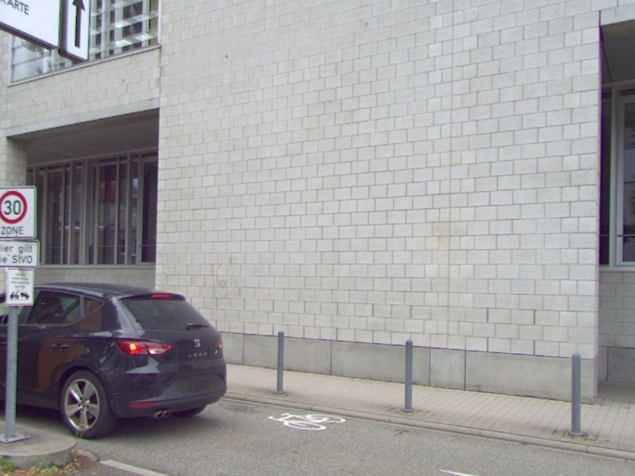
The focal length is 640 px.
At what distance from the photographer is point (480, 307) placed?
9588 millimetres

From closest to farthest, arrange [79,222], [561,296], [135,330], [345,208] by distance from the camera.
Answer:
[135,330] → [561,296] → [345,208] → [79,222]

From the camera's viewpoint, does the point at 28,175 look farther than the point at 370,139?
Yes

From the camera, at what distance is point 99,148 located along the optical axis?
640 inches

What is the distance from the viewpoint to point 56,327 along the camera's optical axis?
6061 millimetres

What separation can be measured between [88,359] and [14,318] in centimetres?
155

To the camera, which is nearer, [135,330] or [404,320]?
[135,330]

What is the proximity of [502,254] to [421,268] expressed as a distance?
114cm

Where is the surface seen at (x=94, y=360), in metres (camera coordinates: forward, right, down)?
(5.54, -2.03, 1.07)

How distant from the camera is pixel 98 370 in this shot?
18.3 feet

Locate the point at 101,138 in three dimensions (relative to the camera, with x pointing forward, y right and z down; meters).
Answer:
(15.10, -5.25, -2.36)

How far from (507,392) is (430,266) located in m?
2.00

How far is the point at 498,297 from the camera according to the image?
950 cm

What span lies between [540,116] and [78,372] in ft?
22.7

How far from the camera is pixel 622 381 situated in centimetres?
1080

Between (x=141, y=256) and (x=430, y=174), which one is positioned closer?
(x=430, y=174)

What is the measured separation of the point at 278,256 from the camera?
1106 cm

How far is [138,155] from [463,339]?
10386mm

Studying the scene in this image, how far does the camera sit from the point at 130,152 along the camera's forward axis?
16306 mm

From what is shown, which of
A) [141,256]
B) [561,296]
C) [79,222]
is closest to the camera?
[561,296]

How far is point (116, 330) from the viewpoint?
5.74 m

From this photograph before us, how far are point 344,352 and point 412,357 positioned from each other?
2.53 m

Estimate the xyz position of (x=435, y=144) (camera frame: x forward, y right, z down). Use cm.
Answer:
(1001, 170, -132)
